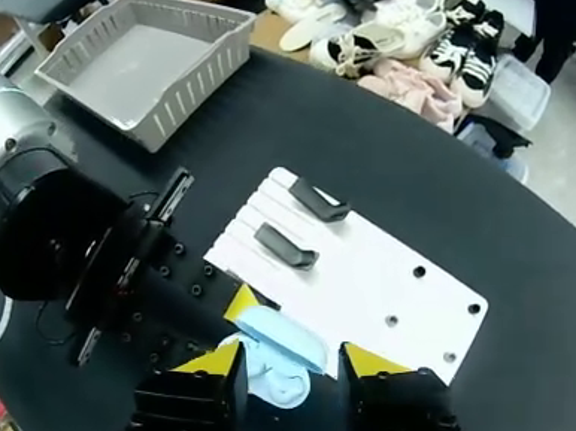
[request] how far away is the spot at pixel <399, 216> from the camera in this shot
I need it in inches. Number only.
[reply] 13.7
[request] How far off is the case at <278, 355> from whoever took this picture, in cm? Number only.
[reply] 13.9
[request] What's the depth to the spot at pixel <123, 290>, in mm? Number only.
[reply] 154
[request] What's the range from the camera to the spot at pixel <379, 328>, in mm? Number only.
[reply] 297
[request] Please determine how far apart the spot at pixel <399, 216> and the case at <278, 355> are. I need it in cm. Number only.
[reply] 25.6
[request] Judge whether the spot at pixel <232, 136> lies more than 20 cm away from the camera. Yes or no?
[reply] Yes
